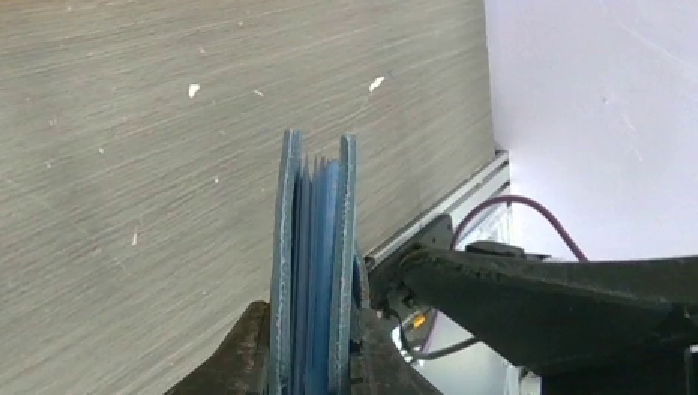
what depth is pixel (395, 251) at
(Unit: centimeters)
65.5 centimeters
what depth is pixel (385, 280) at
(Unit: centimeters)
62.7 centimeters
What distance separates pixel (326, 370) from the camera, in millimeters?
113 millimeters
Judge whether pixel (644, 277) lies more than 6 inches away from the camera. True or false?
true
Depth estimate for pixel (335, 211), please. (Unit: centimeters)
12.6 centimeters
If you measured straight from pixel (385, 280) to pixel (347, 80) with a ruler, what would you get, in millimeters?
193 millimeters
